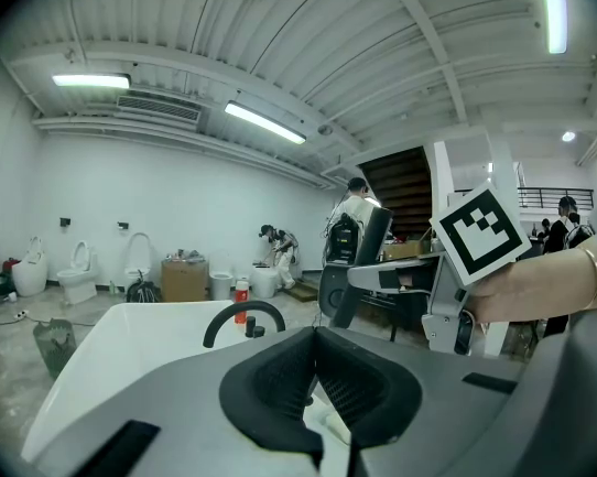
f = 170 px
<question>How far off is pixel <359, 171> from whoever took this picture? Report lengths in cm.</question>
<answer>It's roughly 460 cm from the lens.</answer>
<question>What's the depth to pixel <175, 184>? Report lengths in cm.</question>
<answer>Looks like 328 cm.</answer>
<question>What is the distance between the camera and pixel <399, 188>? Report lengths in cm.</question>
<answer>Roughly 424 cm from the viewpoint.</answer>
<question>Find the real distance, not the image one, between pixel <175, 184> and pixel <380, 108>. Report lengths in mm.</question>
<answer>It's about 4536 mm.</answer>
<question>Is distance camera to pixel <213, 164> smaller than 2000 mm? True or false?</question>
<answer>False.</answer>
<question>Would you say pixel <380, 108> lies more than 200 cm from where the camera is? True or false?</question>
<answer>True.</answer>
